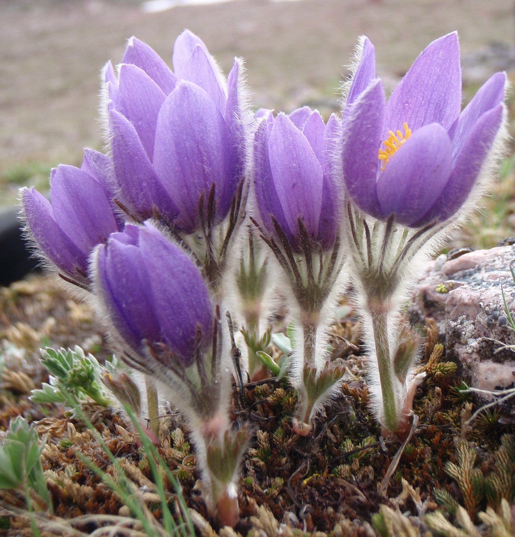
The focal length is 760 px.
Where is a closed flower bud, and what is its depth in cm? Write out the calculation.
Position in the image: (73, 216)
Edge pixels: (59, 273), (90, 149)
Size in the image = sqrt((90 - 59)**2 + (273 - 149)**2) = 128 px
Real size ~ 2.9 cm
Distance from the camera = focal length * real size / size in the image = 760 * 2.9 / 128 = 17.2 cm
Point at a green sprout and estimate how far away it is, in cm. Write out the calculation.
Position in the image: (70, 377)
Edge pixels: (41, 362), (100, 383)
Size in the image = sqrt((100 - 41)**2 + (383 - 362)**2) = 63 px
Real size ~ 1.6 cm
Distance from the camera = focal length * real size / size in the image = 760 * 1.6 / 63 = 19.3 cm
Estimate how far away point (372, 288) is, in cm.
16.7
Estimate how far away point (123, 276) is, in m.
0.146
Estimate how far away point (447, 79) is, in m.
0.169
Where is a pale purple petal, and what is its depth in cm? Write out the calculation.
Position in the image: (191, 151)
Edge pixels: (186, 81), (196, 227)
Size in the image = sqrt((196 - 186)**2 + (227 - 81)**2) = 146 px
Real size ~ 3.1 cm
Distance from the camera = focal length * real size / size in the image = 760 * 3.1 / 146 = 16.1 cm
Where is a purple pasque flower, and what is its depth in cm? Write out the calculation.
Position in the image: (176, 133)
Edge pixels: (176, 40), (189, 233)
Size in the image = sqrt((189 - 176)**2 + (233 - 40)**2) = 193 px
Real size ~ 4.2 cm
Distance from the camera = focal length * real size / size in the image = 760 * 4.2 / 193 = 16.5 cm
